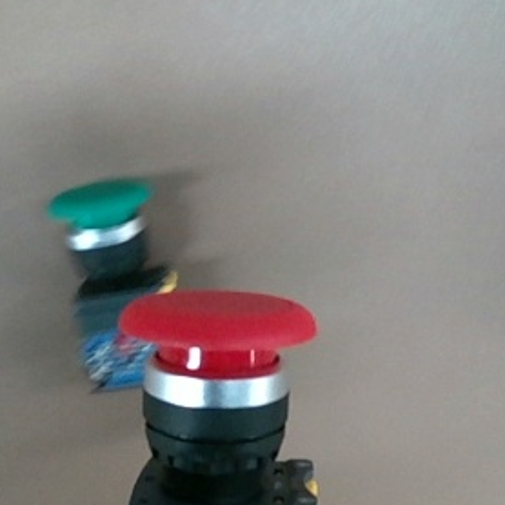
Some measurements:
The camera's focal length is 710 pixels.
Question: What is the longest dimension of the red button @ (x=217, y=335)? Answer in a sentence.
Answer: Measured along its longest side, the red button @ (x=217, y=335) is about 0.038 m.

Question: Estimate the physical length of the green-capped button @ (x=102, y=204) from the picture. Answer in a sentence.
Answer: In the real world, the longest dimension of the green-capped button @ (x=102, y=204) is about 0.038 m.

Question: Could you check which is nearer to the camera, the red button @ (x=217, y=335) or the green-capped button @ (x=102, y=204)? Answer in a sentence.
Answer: For the red button @ (x=217, y=335) versus the green-capped button @ (x=102, y=204), closer to the camera is the red button.

